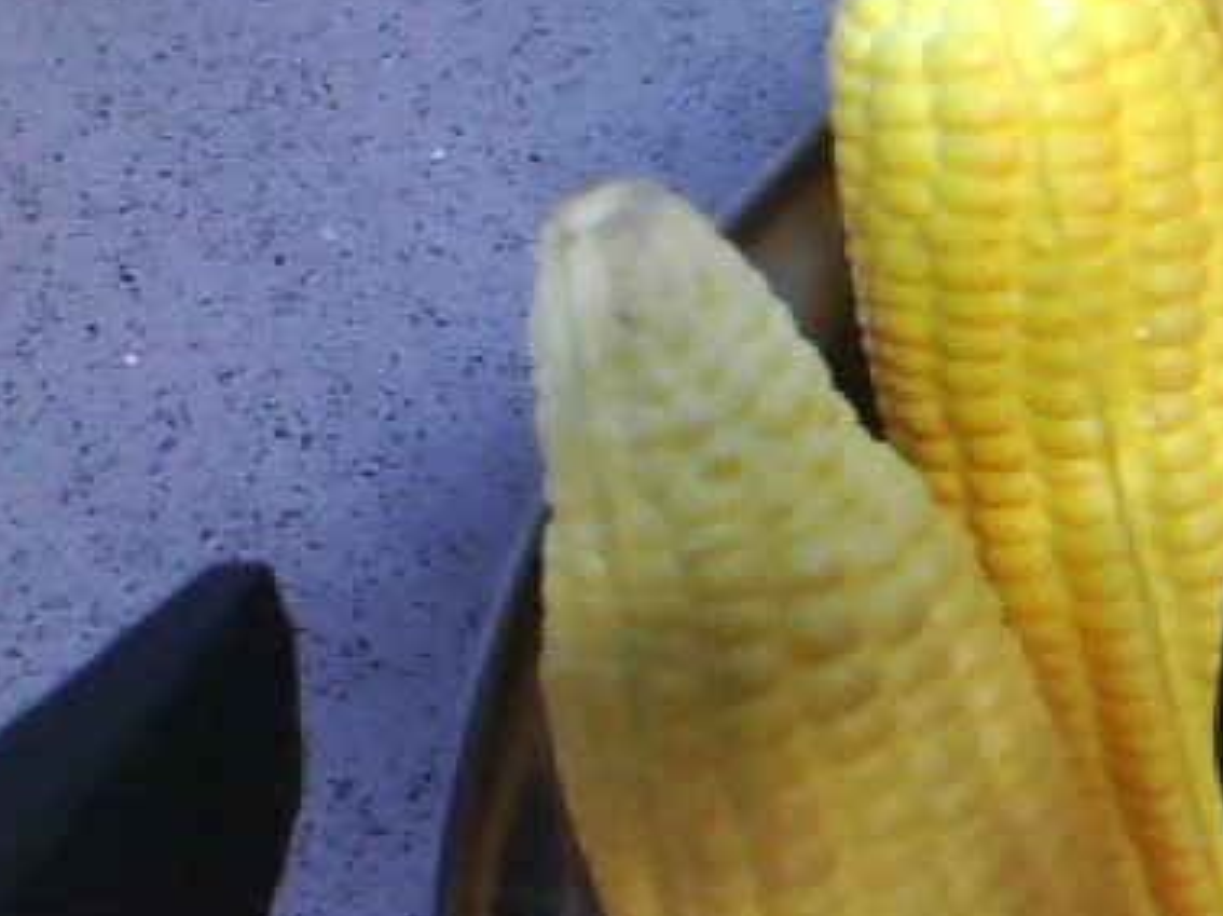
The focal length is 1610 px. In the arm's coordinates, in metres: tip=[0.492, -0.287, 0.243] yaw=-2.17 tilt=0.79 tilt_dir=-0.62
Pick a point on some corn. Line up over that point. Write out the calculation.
Corn: pixel (846, 836)
Spot straight below the gripper: (757, 658)
Error right in the image: about 0.008 m
Error up in the image: about -0.012 m
Image right, in the arm's axes = (cos(yaw), sin(yaw)) = (cos(-2.17), sin(-2.17)) = (-0.564, -0.826)
Image up, in the arm's axes = (-sin(yaw), cos(yaw)) = (0.826, -0.564)
Move = error right * image right + error up * image up = 0.008 * (-0.564, -0.826) + (-0.012) * (0.826, -0.564) = (-0.014, 0.000) m
New position = tip + move = (0.492, -0.287) + (-0.014, 0.000) = (0.478, -0.287) m
Distance to move = sqrt((-0.014)^2 + 0.000^2) = 0.014 m
Already lined up (within 0.02 m)? 0.014 < 0.02, so yes
